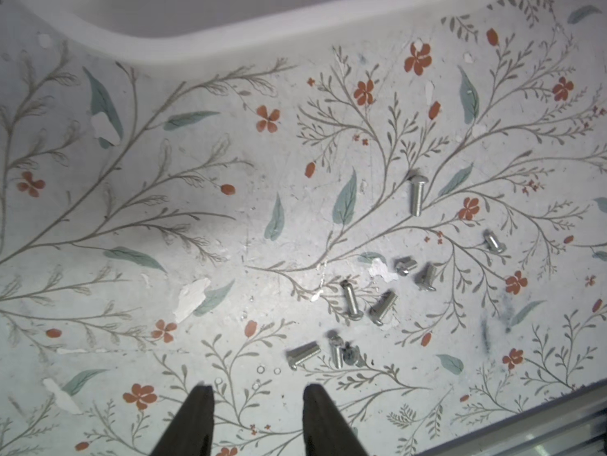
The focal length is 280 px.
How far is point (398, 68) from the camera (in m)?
0.153
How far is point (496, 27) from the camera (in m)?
0.155
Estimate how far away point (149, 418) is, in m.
0.180
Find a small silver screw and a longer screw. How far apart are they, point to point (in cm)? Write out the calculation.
Small silver screw: at (354, 314), depth ≈ 17.8 cm
Longer screw: at (417, 179), depth ≈ 16.4 cm
Offset in the image plane ≈ 8.5 cm
Depth offset = 17.8 - 16.4 = 1.4 cm
Distance = √(offset in the image plane² + depth offset²) = √(8.5² + 1.4²) = 8.6 cm
